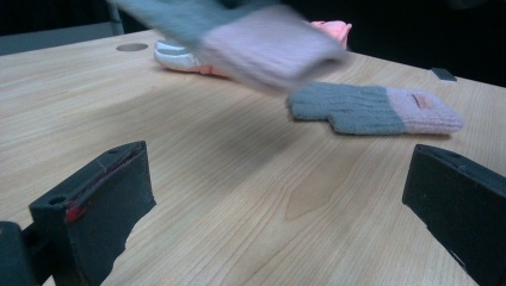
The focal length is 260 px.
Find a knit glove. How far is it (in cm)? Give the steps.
Pixel: (365, 110)
Edges: (288, 105), (459, 116)
Span in the image = √((459 − 288)² + (116 − 105)²) = 171 px
Physical span ≈ 16.2 cm
Depth = focal length × physical span ÷ span in the image = 260 × 16.2 ÷ 171 = 24.6 cm
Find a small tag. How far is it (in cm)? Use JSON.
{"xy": [424, 104], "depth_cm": 26.1}
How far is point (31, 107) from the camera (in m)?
0.254
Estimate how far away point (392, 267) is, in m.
0.133
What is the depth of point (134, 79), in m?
0.319
